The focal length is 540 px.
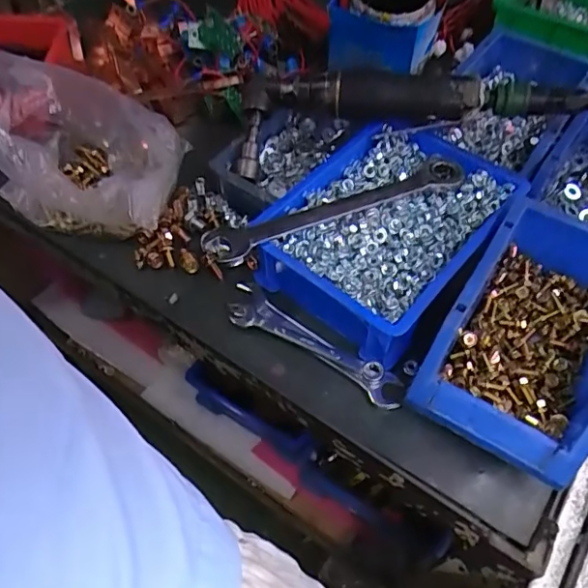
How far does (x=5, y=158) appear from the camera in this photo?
43.8cm

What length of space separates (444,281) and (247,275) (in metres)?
0.167

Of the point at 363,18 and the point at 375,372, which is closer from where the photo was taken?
the point at 375,372

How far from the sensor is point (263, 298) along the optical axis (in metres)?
0.442

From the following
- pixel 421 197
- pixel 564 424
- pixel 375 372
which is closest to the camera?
pixel 564 424

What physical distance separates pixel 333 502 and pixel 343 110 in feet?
1.668

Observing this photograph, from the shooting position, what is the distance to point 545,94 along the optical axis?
43.6 centimetres

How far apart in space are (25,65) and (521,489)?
1.636ft

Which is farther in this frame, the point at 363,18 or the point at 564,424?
the point at 363,18

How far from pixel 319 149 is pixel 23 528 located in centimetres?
43.1

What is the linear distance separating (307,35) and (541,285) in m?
0.397

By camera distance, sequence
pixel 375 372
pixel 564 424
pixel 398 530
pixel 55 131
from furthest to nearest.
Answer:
pixel 398 530
pixel 55 131
pixel 375 372
pixel 564 424

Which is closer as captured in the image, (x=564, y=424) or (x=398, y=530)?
(x=564, y=424)

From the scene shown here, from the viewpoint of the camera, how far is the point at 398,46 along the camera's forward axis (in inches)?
20.28

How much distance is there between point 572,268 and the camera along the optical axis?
0.421 m

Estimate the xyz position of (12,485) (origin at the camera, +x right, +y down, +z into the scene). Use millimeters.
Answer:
(-82, 56, 157)

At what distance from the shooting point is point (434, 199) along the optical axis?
1.470ft

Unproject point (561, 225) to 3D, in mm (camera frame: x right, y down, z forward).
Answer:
(199, -51, 402)

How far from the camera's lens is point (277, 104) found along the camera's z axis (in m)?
0.475

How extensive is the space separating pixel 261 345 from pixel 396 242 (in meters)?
0.136

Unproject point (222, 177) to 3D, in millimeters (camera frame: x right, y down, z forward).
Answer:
(-63, -103, 476)

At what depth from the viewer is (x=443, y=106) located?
45.1 centimetres

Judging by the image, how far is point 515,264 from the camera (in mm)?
427
